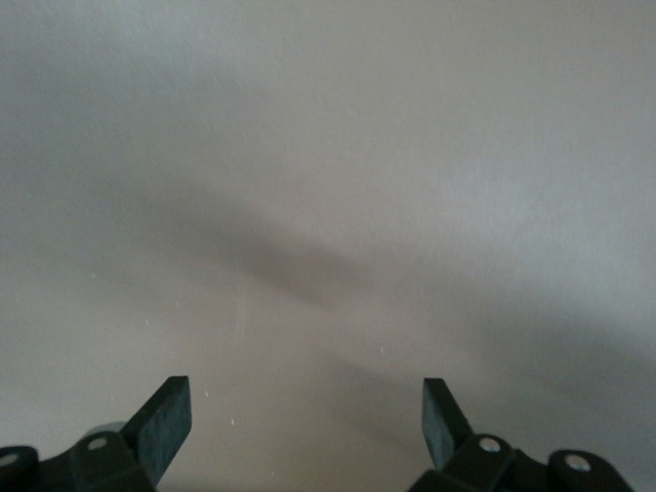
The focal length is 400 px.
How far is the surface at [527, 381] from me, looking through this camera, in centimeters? 24.8
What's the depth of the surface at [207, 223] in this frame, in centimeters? 22.7
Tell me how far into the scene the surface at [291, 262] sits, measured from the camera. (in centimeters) 23.2
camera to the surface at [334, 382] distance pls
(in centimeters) 25.0
